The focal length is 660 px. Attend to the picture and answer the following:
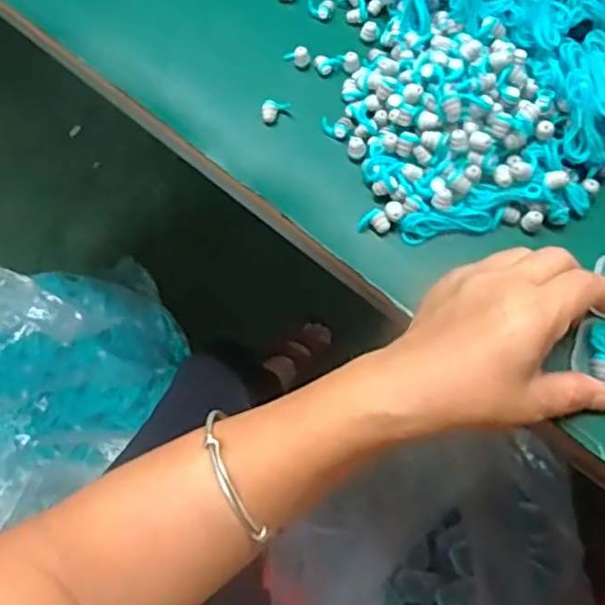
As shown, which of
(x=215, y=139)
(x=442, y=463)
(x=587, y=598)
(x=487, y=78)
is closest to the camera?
(x=487, y=78)

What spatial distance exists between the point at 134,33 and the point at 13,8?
3.82 inches

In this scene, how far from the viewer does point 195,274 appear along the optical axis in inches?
33.71

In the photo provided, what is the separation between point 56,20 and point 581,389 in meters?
0.43

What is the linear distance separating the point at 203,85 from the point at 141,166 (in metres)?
0.81

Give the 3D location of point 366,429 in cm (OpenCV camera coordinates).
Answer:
(2.9, 5.7, 32.8)

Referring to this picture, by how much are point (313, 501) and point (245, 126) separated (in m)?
0.24

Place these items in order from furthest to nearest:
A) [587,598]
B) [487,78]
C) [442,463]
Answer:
[587,598], [442,463], [487,78]

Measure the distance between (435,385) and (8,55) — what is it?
1263 mm

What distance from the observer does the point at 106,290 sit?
3.022 ft

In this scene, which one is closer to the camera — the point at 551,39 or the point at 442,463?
the point at 551,39

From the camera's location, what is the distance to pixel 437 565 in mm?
892

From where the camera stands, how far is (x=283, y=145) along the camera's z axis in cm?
43.3

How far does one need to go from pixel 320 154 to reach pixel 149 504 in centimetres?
23.5

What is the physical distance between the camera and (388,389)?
33.2 centimetres

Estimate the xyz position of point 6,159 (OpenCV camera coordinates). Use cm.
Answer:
(-58.4, -28.4, 124.0)

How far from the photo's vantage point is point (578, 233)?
487 millimetres

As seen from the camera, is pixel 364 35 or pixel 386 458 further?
pixel 386 458

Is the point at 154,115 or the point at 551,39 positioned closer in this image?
the point at 551,39

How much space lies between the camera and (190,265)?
2.849ft

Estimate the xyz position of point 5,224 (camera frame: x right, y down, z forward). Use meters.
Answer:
(-0.556, -0.149, 1.195)

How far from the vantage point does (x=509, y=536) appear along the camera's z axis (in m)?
0.84

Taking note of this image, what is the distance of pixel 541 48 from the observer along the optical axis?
396 millimetres
